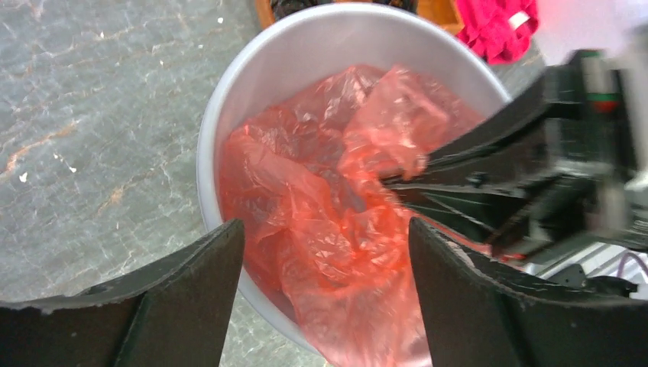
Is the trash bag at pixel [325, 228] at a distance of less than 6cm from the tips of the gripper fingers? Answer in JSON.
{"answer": true}
